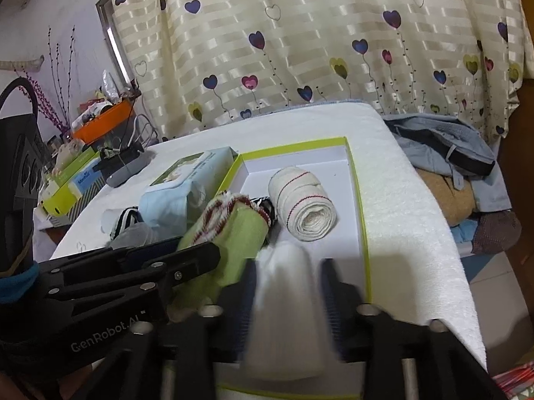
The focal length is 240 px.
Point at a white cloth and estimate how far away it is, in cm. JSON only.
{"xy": [304, 208], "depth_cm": 18.9}
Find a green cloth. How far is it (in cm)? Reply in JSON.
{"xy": [240, 240], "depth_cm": 17.6}
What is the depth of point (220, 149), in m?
0.31
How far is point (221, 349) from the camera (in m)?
0.06
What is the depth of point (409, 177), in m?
0.25
